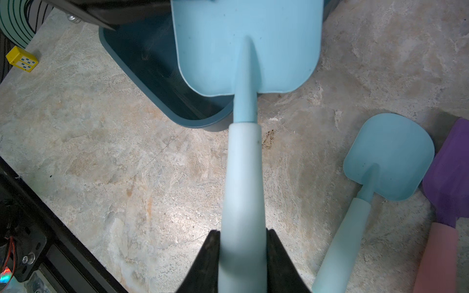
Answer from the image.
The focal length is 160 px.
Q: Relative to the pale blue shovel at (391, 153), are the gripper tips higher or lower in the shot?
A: lower
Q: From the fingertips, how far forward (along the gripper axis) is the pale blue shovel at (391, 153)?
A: about 10.1 centimeters
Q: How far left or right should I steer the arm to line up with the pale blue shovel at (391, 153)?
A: right 17.2 centimeters
